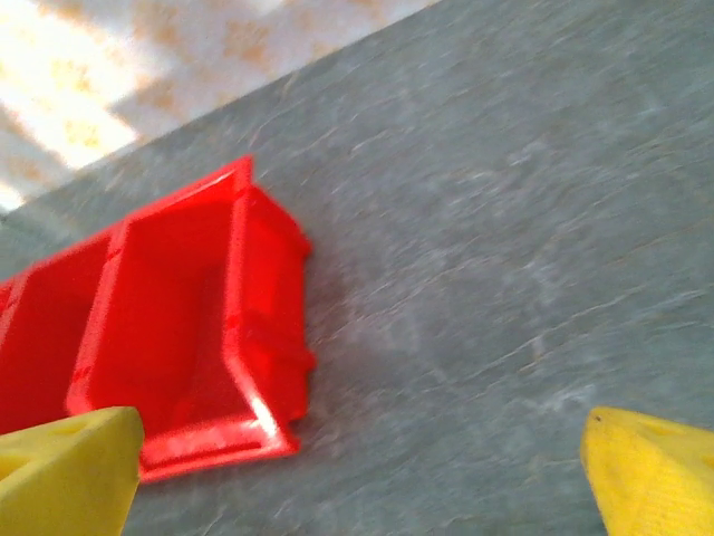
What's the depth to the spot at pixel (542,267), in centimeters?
24.2 cm

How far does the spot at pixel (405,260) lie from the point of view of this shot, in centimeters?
28.7 cm

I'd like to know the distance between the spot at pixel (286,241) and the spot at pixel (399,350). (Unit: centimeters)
11.1 cm

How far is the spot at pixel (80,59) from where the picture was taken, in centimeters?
49.7 cm

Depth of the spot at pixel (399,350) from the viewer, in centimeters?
25.9 cm

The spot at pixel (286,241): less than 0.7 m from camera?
yes

